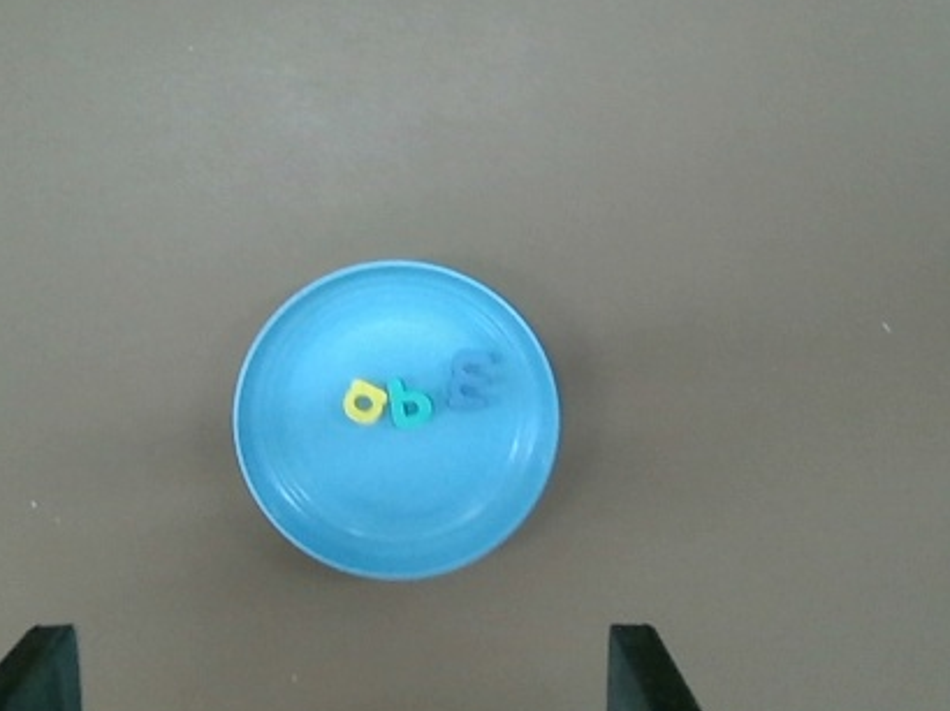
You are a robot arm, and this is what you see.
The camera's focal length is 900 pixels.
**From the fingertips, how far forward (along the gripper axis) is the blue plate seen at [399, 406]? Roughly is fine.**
The blue plate seen at [399, 406] is 16 in ahead.

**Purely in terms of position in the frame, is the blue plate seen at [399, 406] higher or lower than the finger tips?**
In the frame, the blue plate seen at [399, 406] appears higher than the finger tips.

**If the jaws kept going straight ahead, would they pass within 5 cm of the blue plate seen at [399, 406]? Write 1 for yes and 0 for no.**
1

